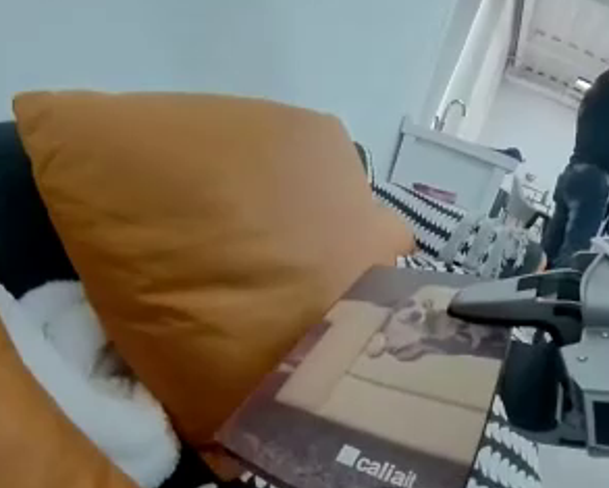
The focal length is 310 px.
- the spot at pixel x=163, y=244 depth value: 27.3 cm
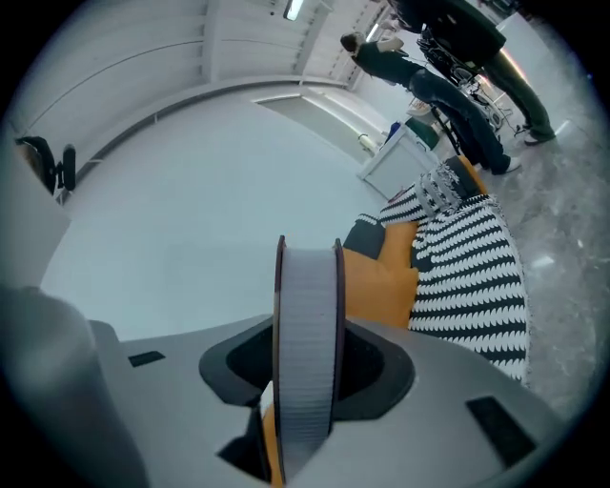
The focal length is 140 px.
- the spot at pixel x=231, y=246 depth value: 63.6 cm
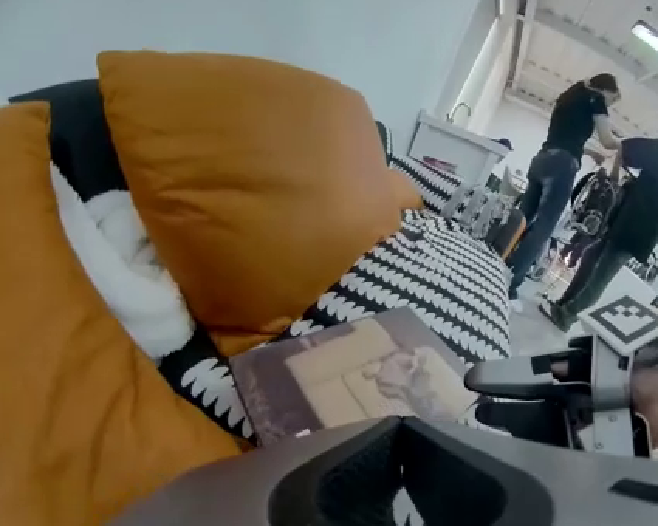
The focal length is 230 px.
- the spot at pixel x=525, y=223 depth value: 68.6 cm
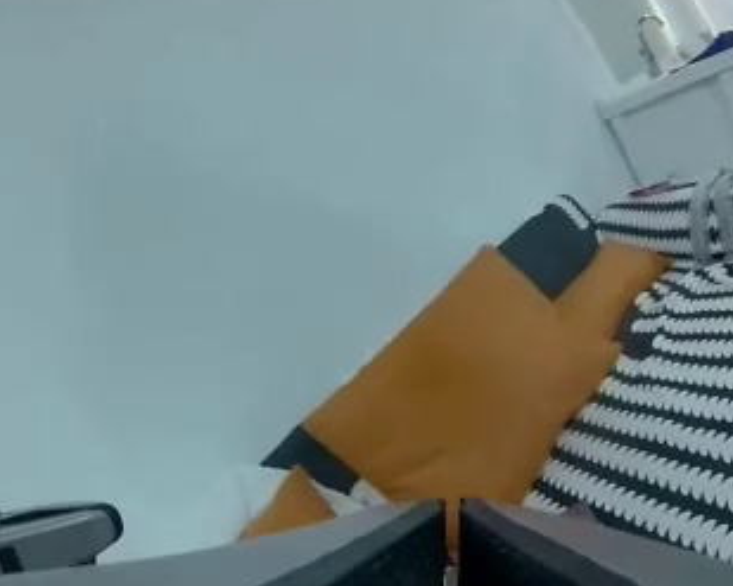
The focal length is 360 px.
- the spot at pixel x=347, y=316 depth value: 78.5 cm
